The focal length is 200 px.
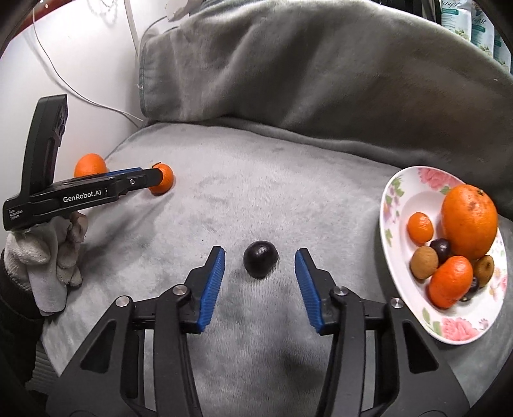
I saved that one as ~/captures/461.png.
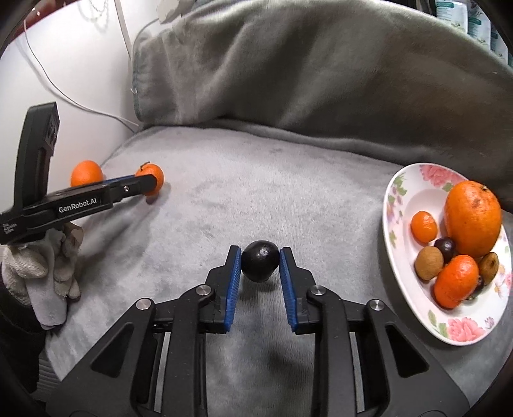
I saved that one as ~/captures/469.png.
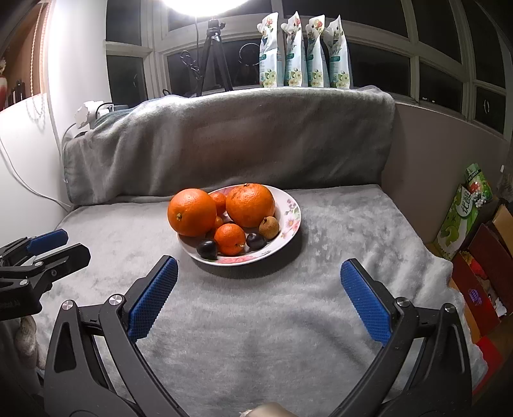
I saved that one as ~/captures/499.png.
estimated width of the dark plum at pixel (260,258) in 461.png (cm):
2.7
